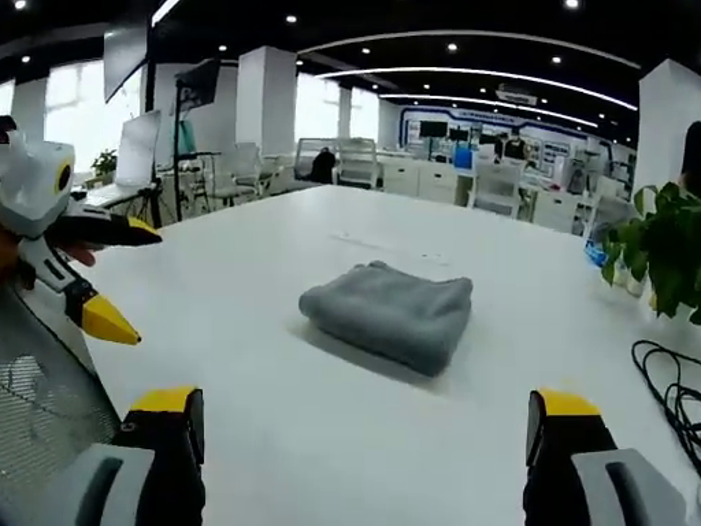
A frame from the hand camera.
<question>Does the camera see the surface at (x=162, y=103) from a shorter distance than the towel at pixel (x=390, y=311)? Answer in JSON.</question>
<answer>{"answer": false}</answer>
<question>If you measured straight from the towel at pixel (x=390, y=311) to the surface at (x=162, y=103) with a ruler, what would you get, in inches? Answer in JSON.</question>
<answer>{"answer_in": 201.1}</answer>
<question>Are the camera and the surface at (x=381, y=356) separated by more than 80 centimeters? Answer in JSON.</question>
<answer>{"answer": false}</answer>
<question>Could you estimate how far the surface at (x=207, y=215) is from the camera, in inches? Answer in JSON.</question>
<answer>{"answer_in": 33.5}</answer>
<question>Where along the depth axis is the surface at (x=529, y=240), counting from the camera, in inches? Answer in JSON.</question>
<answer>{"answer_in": 30.3}</answer>
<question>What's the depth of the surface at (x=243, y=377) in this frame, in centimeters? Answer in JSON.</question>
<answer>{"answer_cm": 28.2}</answer>
